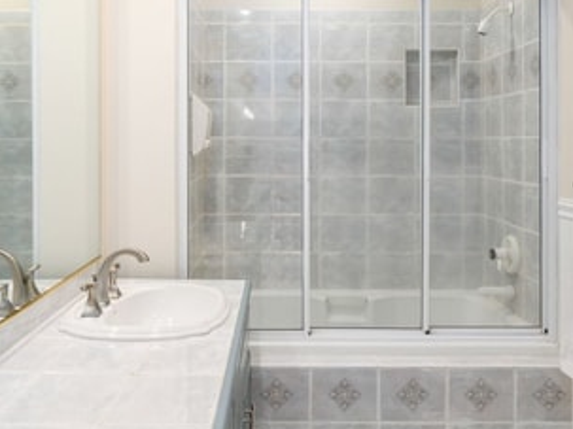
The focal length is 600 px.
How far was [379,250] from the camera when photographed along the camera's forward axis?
2.69 metres

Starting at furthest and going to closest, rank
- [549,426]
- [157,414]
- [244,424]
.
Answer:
[549,426]
[244,424]
[157,414]

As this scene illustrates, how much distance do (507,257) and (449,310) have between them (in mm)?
350

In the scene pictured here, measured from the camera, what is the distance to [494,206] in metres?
2.61

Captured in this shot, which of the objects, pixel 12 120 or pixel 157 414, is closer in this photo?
pixel 157 414

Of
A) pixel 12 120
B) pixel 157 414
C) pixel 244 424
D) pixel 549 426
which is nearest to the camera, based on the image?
pixel 157 414

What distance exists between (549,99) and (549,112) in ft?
0.18

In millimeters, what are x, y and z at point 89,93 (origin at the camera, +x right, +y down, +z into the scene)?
(-699, -433, 2056)

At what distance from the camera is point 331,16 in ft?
8.21

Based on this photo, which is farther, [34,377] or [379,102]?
[379,102]

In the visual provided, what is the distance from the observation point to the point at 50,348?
154 cm

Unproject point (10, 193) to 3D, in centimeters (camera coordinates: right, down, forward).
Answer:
(-71, -6, 152)

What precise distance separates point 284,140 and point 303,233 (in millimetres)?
412

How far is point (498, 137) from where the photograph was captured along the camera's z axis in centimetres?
257

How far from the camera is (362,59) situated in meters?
2.55

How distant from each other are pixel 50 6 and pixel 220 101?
993 millimetres

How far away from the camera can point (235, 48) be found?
8.31ft

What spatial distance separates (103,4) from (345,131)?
1.14m

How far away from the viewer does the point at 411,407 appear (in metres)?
2.38

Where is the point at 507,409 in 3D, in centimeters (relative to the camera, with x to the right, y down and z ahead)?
(84, 73, 240)

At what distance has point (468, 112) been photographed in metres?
2.56

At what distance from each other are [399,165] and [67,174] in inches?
55.8
